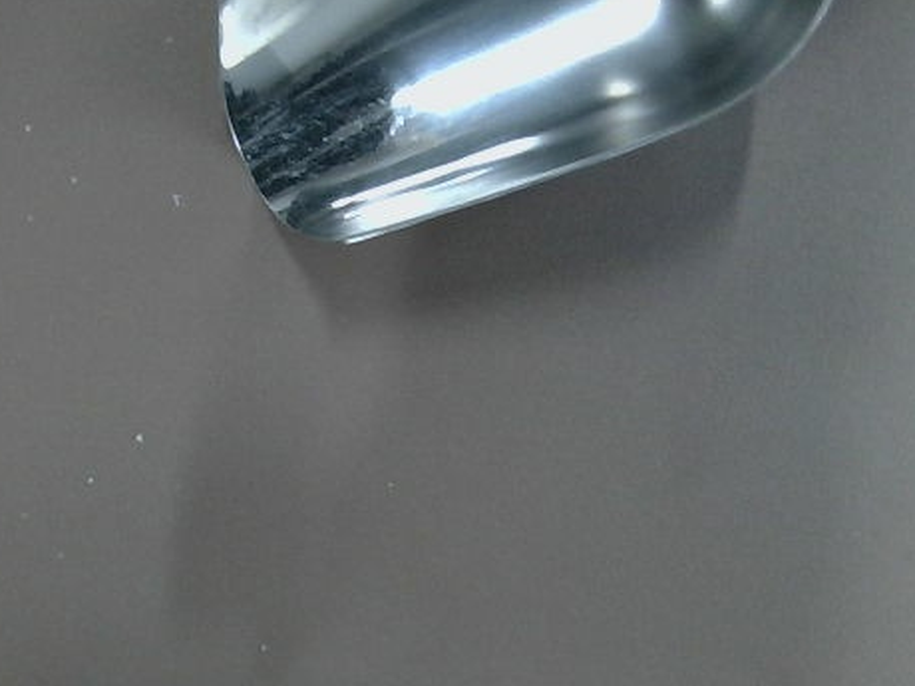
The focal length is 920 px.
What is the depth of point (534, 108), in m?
0.216
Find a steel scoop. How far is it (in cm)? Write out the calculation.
Location: (420, 72)
Opposite edges: (223, 83), (758, 83)
Span in pixels = 758 - 223 = 535 px
Actual span ≈ 12.4 cm
Depth = focal length * actual span / span in pixels = 920 * 12.4 / 535 = 21.3 cm
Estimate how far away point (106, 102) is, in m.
0.241
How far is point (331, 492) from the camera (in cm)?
23.2
